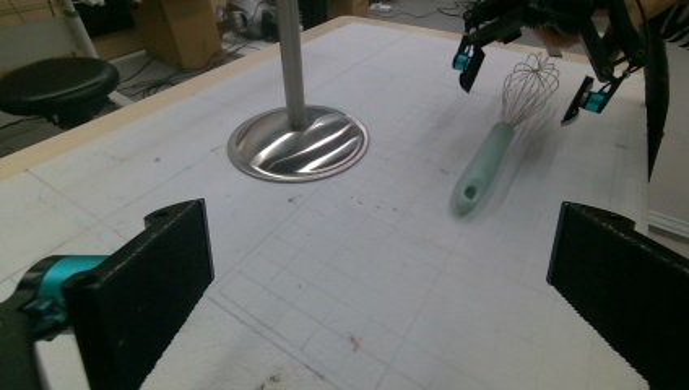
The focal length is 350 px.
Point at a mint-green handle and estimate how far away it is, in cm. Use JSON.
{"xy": [475, 182], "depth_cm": 29.2}
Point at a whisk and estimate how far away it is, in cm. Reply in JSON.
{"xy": [532, 82], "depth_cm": 49.2}
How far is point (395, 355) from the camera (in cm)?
20.4
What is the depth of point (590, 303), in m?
0.07
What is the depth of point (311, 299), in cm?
23.2
